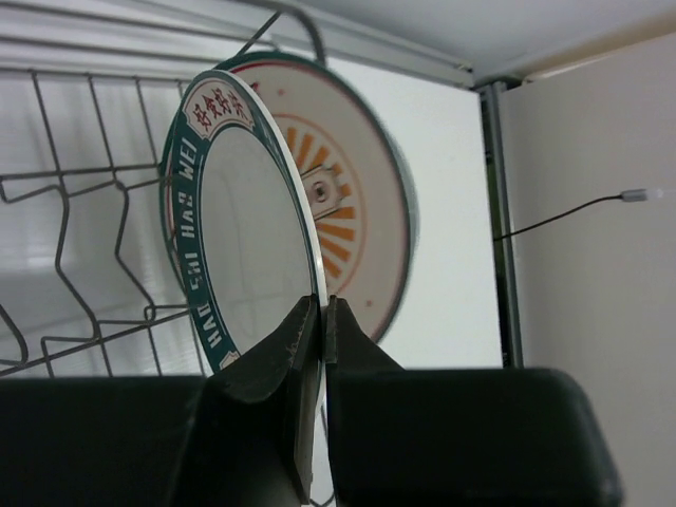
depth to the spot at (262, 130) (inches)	6.2
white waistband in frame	no
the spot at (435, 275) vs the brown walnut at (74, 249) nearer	not in the image
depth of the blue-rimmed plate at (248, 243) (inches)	7.9
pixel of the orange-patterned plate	(343, 201)
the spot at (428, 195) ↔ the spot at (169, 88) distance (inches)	13.5
